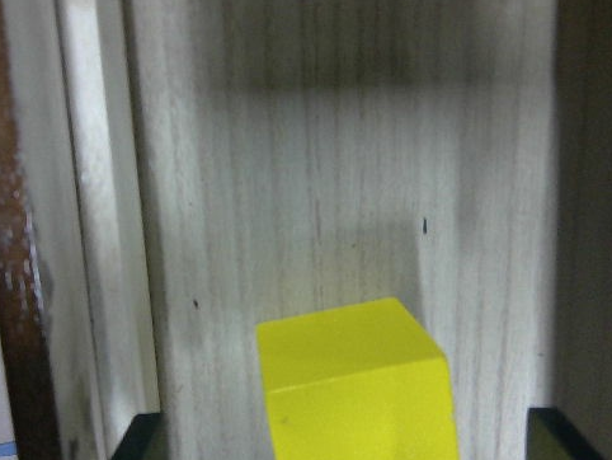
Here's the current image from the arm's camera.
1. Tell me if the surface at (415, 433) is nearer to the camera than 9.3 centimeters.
no
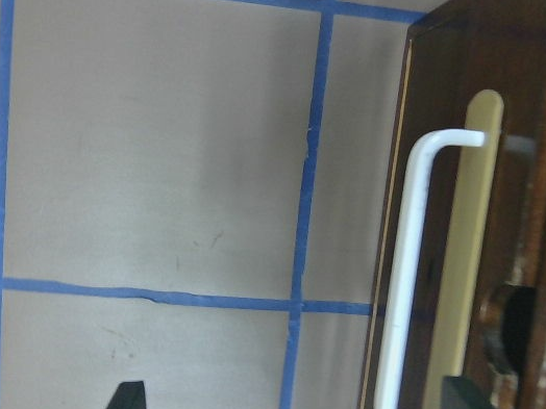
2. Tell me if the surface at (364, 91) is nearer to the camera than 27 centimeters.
no
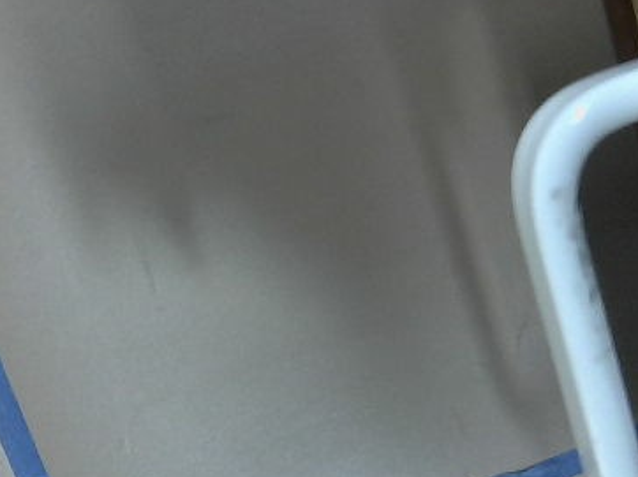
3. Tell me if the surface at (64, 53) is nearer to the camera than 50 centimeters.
yes
